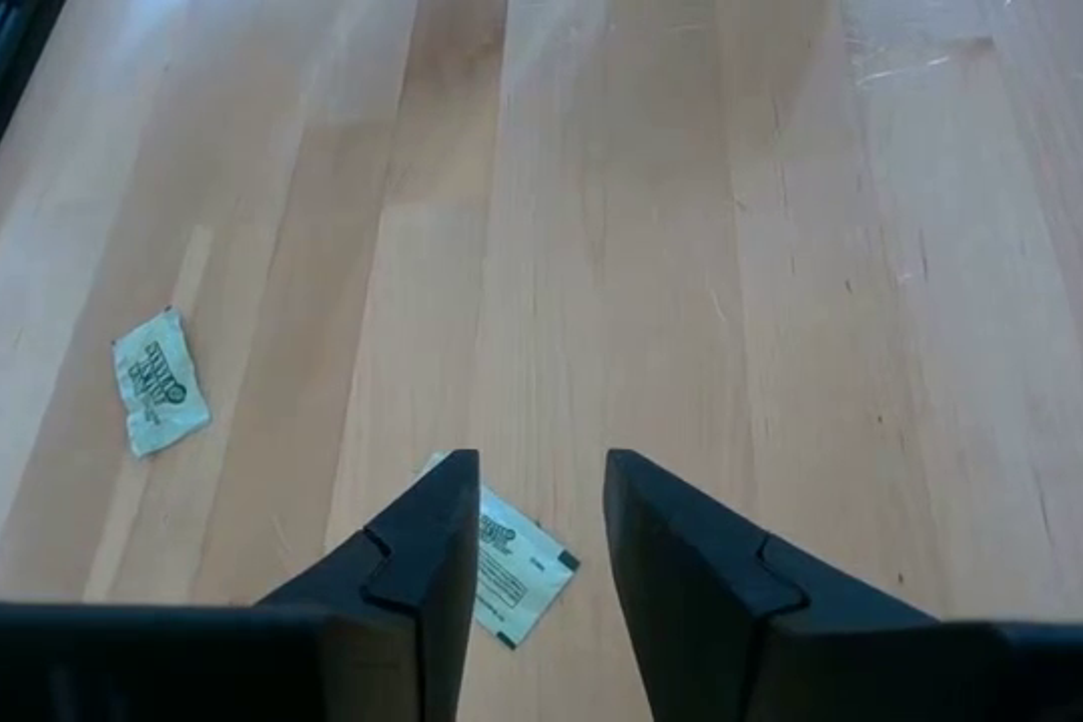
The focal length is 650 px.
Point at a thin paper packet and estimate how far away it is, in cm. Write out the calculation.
Position in the image: (167, 412)
Opposite edges: (122, 392), (193, 369)
Size in the image = √((193 - 122)² + (392 - 369)²) = 75 px
Real size ≈ 3.3 cm
Depth = focal length × real size / size in the image = 650 × 3.3 / 75 = 28.6 cm
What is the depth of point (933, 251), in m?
0.216
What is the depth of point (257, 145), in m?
0.314
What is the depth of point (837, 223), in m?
0.228
